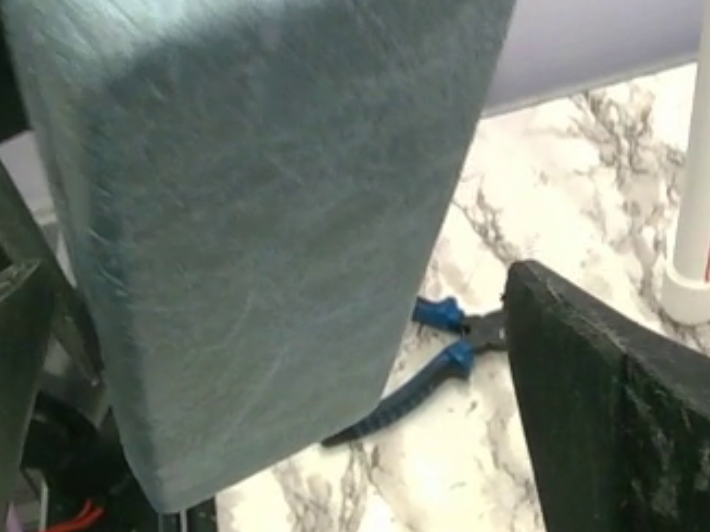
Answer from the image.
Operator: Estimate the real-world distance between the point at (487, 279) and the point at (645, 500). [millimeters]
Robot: Approx. 524 millimeters.
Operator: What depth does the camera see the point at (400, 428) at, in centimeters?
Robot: Approx. 54.5 centimeters.
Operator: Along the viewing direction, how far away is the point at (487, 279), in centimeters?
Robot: Approx. 60.9 centimeters.
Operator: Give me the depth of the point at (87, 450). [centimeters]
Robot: Approx. 49.6 centimeters.
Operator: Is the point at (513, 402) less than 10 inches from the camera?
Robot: No.
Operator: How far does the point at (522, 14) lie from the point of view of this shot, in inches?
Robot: Approx. 28.0 inches.
